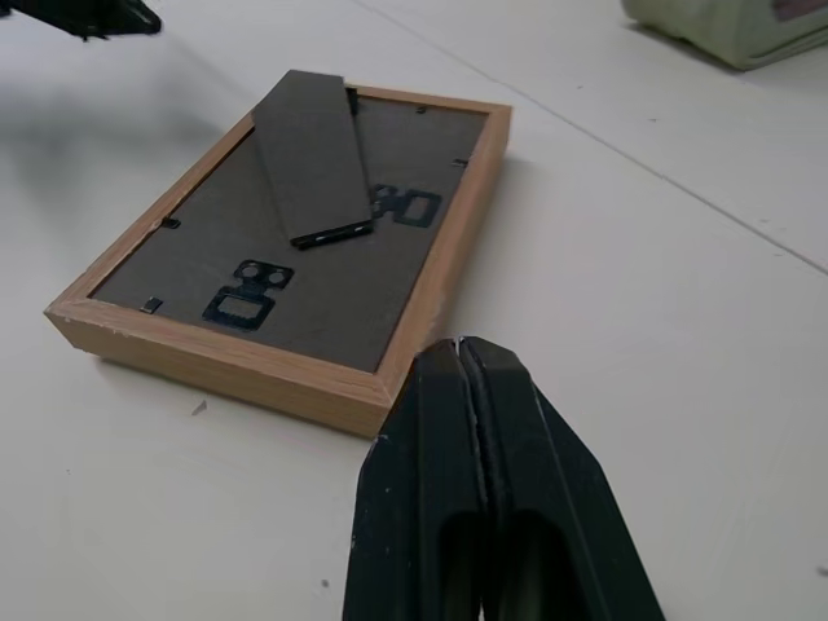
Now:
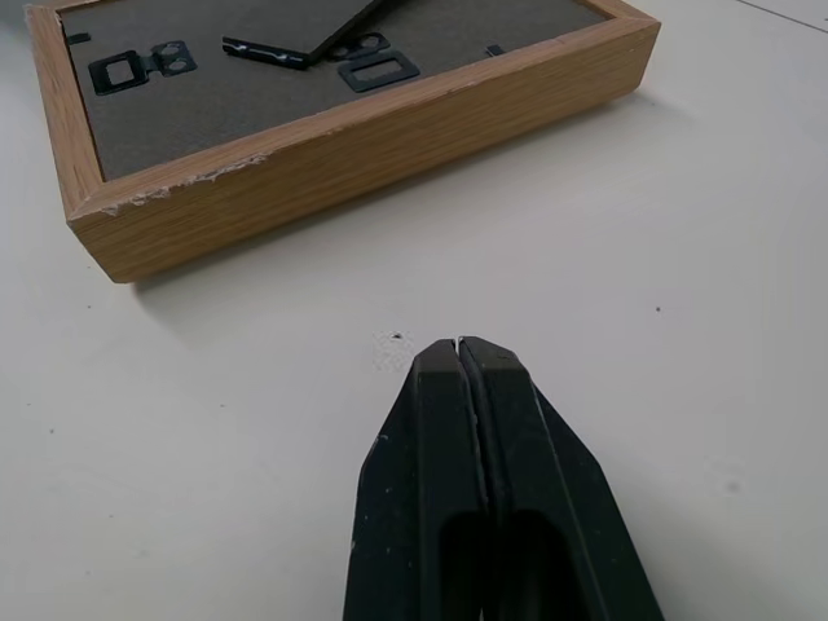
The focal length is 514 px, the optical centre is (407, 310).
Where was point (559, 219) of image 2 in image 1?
hidden
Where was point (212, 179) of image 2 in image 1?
moved
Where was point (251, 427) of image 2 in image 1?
out of view
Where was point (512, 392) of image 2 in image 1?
on the gripper
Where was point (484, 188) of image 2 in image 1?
hidden
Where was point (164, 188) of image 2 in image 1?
moved
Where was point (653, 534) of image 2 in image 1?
out of view
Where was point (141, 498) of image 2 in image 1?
out of view
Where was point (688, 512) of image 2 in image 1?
out of view
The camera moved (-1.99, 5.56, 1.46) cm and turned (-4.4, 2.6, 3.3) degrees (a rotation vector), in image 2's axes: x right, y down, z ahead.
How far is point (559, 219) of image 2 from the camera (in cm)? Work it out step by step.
In image 1: hidden, so can't triangulate
Depth by eye ≈ 15.0 cm
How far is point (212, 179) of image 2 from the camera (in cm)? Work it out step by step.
In image 1: it moved, so can't triangulate
Depth by eye ≈ 12.0 cm
